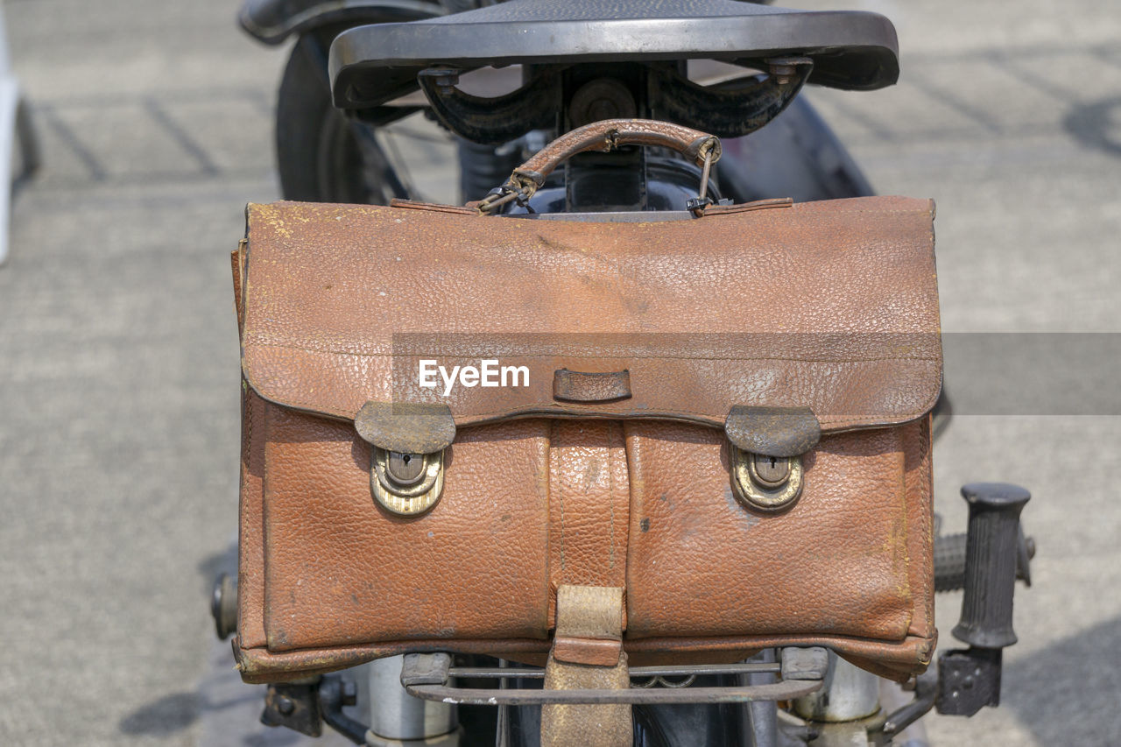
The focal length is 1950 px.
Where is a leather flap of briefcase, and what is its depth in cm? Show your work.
Position in the image: (595, 315)
Opposite edges: (247, 315), (936, 315)
Size in pixels = 936 - 247 = 689 px
Actual size ≈ 39.8 cm
Depth = focal length · actual size / size in pixels = 1950 · 39.8 / 689 = 112.6 cm
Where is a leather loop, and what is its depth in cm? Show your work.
Position in the image: (591, 386)
Opposite edges: (553, 386), (629, 386)
Size in pixels = 629 - 553 = 76 px
Actual size ≈ 4.3 cm
Depth = focal length · actual size / size in pixels = 1950 · 4.3 / 76 = 110.3 cm
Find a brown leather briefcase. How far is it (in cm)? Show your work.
Position in the image: (587, 431)
Opposite edges: (244, 442), (928, 426)
Size in pixels = √((928 - 244)² + (442 - 426)²) = 684 px
Actual size ≈ 39.1 cm
Depth = focal length · actual size / size in pixels = 1950 · 39.1 / 684 = 111.5 cm
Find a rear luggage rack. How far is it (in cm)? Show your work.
Position in the image: (788, 687)
Opposite edges: (405, 684), (821, 681)
Size in pixels = √((821 - 405)² + (684 - 681)²) = 416 px
Actual size ≈ 23.4 cm
Depth = focal length · actual size / size in pixels = 1950 · 23.4 / 416 = 109.7 cm
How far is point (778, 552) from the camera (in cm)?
110.8
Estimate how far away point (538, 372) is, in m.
1.108
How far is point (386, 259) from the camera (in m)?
1.145
